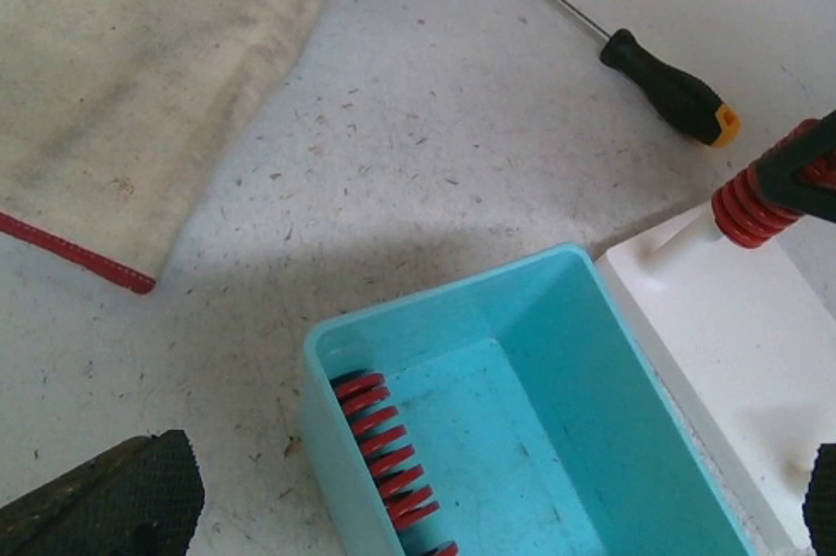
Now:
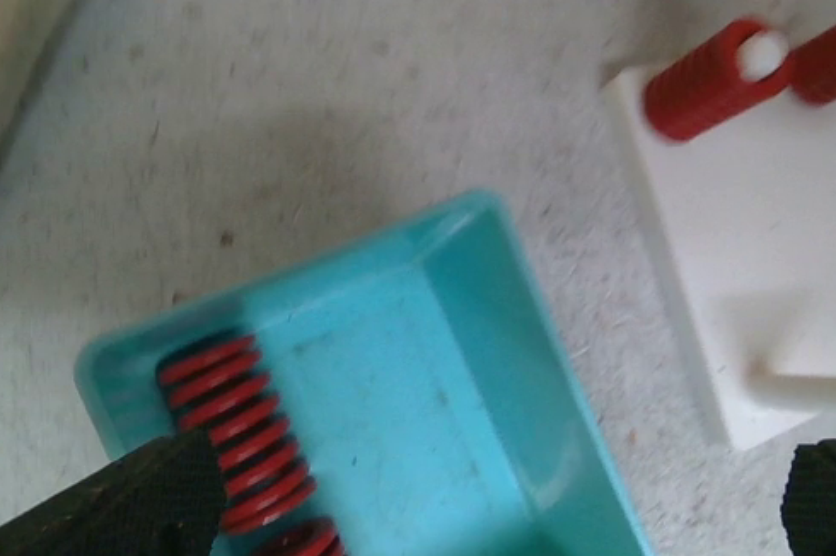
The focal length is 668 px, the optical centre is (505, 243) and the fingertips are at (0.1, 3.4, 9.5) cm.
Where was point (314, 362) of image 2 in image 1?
[419, 415]
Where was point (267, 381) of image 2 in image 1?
[394, 414]
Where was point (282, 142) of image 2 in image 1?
[383, 244]
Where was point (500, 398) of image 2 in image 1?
[575, 445]
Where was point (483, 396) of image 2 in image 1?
[557, 450]
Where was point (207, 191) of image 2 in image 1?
[328, 278]
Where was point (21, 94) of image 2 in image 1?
[201, 194]
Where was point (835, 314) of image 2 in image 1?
[828, 408]
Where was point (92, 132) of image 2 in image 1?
[243, 229]
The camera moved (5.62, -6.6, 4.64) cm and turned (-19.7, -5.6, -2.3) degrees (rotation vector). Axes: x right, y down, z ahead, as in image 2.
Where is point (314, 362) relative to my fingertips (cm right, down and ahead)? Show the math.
In image 1: (419, 415)
Lens distortion: small
Corrected for the turn = (419, 415) rotated by (19.7, 5.6, 2.3) degrees = (485, 179)
Shift in y = 179 - 362 = -183 px
Pixels from centre = 179 - 243 = -64 px
Depth = (focal length * move down - pixels from centre * move ahead) / shift = (668 * (-6.6) - (-64) * 4.64) / (-183) = (-4408.8 - (-296.96)) / (-183) = -4111.84 / (-183) = 22.5 cm
Right of the camera = (x - centre x) * depth / focal length = (314 - 505) * 22.5 / 668 = -6.4 cm
Down from the camera = (y - centre y) * depth / focal length = (362 - 243) * 22.5 / 668 = 4.0 cm
From the fingertips = (right, down, depth) - fingertips = (-6.4, 4.0, 22.5) - (0.1, 3.4, 9.5) = (-6.5, 0.6, 13.0) cm
Between the fingers? no
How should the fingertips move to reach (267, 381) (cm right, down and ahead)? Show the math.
In image 1: (394, 414)
Lens distortion: small
Corrected for the turn = (394, 414) rotated by (19.7, 5.6, 2.3) degrees = (461, 177)
Shift in y = 177 - 381 = -204 px
Pixels from centre = 177 - 243 = -66 px
Depth = (focal length * move down - pixels from centre * move ahead) / shift = (668 * (-6.6) - (-66) * 4.64) / (-204) = (-4408.8 - (-306.24)) / (-204) = -4102.56 / (-204) = 20.1 cm
Right of the camera = (x - centre x) * depth / focal length = (267 - 505) * 20.1 / 668 = -7.2 cm
Down from the camera = (y - centre y) * depth / focal length = (381 - 243) * 20.1 / 668 = 4.2 cm
From the fingertips = (right, down, depth) - fingertips = (-7.2, 4.2, 20.1) - (0.1, 3.4, 9.5) = (-7.3, 0.8, 10.6) cm
Between the fingers? no
